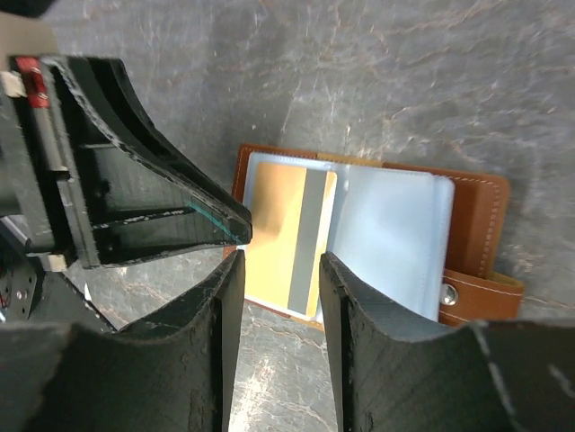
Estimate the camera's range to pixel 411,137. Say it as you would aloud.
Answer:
Seven inches.
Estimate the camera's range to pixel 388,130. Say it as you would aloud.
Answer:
Seven inches.
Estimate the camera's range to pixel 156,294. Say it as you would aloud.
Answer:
Eleven inches.
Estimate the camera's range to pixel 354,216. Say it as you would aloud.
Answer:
Eight inches.
